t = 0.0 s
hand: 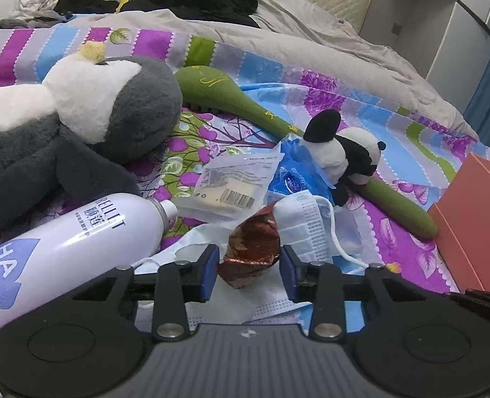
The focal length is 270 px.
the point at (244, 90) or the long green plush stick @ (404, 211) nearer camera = The long green plush stick @ (404, 211)
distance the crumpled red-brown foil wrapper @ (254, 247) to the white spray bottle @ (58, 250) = 12.2 cm
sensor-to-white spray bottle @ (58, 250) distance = 12.9 cm
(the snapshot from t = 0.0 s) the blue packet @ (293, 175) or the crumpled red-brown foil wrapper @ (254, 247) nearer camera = The crumpled red-brown foil wrapper
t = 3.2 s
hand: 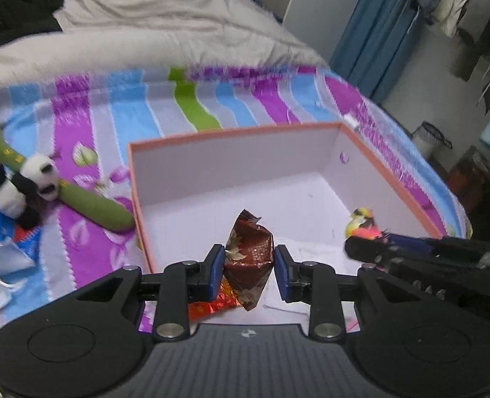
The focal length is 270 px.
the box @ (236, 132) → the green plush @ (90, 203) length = 21.6 cm
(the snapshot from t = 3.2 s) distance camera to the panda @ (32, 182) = 25.8 cm
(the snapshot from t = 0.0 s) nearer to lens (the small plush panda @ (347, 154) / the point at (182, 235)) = The point at (182, 235)
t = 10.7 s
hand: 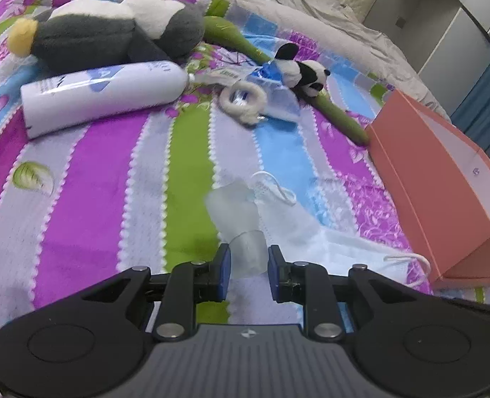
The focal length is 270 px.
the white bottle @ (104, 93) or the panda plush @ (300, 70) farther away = The panda plush
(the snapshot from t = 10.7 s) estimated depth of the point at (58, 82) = 20.4 cm
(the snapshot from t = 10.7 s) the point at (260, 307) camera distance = 19.3 cm
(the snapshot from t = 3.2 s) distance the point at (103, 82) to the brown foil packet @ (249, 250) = 49.0 cm
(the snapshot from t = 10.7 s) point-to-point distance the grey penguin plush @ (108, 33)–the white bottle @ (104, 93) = 9.8 cm
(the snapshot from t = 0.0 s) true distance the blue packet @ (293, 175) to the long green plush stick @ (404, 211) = 16.5 cm
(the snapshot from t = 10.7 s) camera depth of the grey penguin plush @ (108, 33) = 25.4 cm
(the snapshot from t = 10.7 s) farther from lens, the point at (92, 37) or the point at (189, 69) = The point at (189, 69)
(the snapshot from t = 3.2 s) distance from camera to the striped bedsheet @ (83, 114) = 42.3 cm
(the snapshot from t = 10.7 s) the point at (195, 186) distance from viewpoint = 24.7 cm
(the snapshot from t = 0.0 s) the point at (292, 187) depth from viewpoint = 21.5 cm
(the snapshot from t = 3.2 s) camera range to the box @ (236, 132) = 33.1 cm
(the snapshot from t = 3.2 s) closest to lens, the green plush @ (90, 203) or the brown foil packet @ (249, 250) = The brown foil packet
